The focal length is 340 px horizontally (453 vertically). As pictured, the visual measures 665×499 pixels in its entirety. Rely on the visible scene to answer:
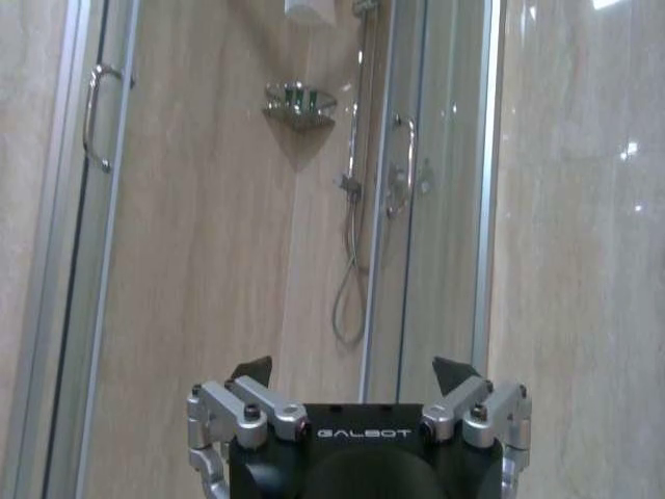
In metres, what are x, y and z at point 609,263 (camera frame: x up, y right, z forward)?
(-0.016, 0.605, 0.747)

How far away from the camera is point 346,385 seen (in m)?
1.196

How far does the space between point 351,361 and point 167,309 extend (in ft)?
2.116

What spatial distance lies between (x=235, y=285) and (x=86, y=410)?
2.402 ft

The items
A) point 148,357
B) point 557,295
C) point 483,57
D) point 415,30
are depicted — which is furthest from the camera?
point 148,357

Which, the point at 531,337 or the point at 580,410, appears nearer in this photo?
the point at 580,410

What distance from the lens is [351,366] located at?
3.916 feet

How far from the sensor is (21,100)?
88.2 centimetres

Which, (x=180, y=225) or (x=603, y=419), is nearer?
(x=603, y=419)

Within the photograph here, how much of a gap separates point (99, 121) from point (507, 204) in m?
0.949

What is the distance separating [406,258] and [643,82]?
622mm

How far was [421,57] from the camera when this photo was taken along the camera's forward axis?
701 mm

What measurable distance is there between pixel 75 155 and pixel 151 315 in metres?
0.415

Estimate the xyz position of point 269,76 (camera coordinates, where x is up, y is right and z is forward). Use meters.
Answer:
(0.562, -0.280, 1.429)

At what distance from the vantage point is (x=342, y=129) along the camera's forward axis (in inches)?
54.50

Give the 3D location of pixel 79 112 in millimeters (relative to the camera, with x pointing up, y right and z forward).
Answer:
(284, -689, 905)

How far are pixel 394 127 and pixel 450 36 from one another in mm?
417

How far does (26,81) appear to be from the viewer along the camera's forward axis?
88.9 centimetres

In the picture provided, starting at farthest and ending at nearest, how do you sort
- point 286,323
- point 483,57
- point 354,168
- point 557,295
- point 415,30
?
point 286,323 > point 354,168 > point 483,57 > point 557,295 > point 415,30

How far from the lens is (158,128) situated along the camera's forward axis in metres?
1.117

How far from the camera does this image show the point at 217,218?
127.2cm

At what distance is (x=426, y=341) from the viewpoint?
1.006 m
